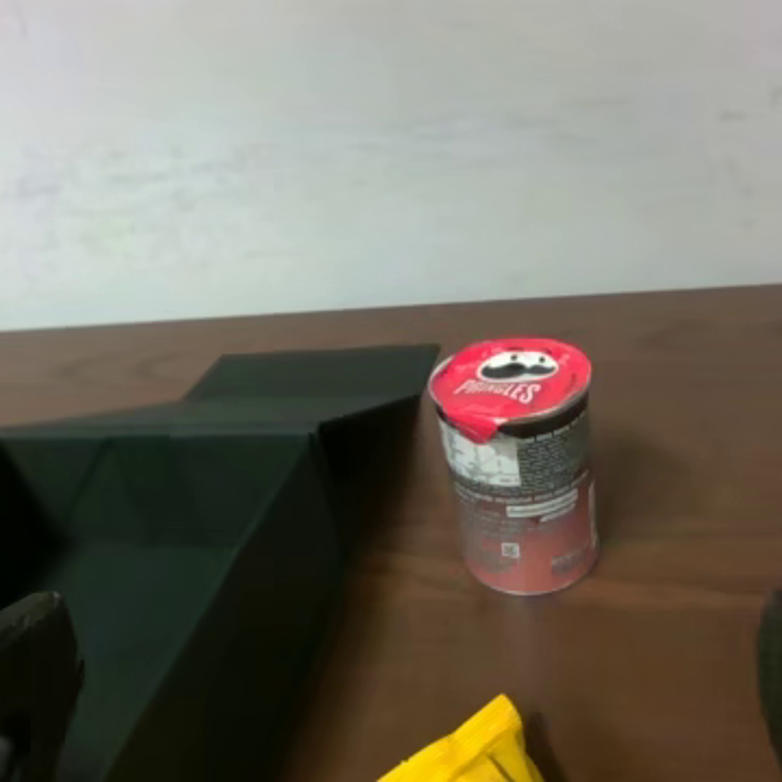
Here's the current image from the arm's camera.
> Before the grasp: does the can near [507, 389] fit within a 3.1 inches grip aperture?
yes
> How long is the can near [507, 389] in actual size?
I'd say 4.6 inches.
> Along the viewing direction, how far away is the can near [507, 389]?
11.6 inches or so.
